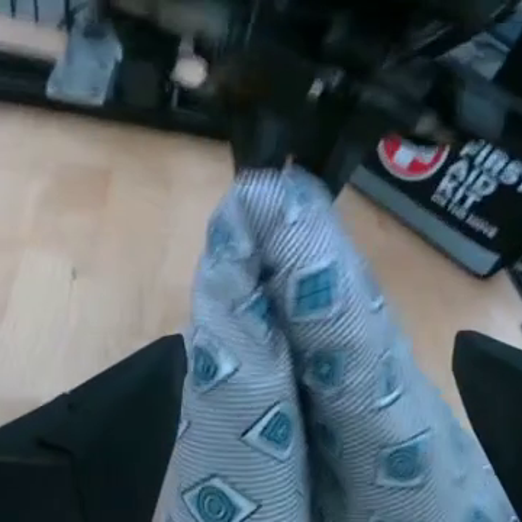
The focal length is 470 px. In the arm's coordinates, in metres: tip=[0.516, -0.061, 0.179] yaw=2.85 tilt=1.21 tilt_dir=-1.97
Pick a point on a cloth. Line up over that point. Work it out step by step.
Cloth: at (384, 454)
Spot straight below the gripper: (263, 454)
Offset right in the picture: about 0.041 m
Offset up in the picture: about 0.005 m
Picture right, in the arm's axes = (cos(yaw), sin(yaw)) = (cos(2.85), sin(2.85)) = (-0.958, 0.287)
Picture up, in the arm's axes = (-sin(yaw), cos(yaw)) = (-0.287, -0.958)
Move = offset right * picture right + offset up * picture up = 0.041 * (-0.958, 0.287) + 0.005 * (-0.287, -0.958) = (-0.041, 0.007) m
Target = tip + move = (0.516, -0.061) + (-0.041, 0.007) = (0.475, -0.054) m
Distance to move = sqrt((-0.041)^2 + 0.007^2) = 0.042 m
Lined up already (within 0.02 m)? 0.042 >= 0.02, so no
